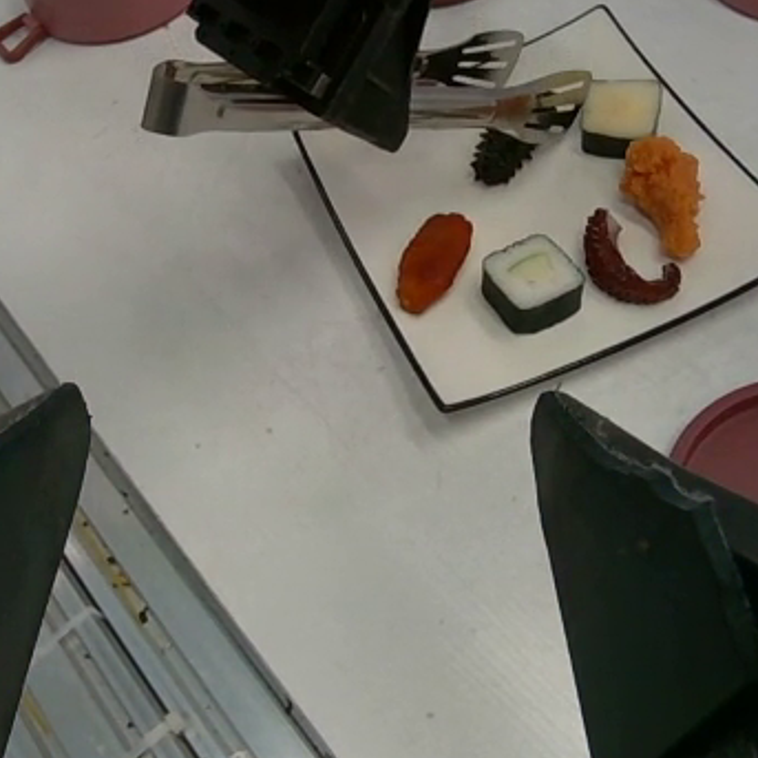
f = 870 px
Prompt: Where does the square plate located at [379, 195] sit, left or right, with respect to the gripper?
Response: right

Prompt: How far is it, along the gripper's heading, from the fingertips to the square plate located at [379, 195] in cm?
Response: 28.8 centimetres

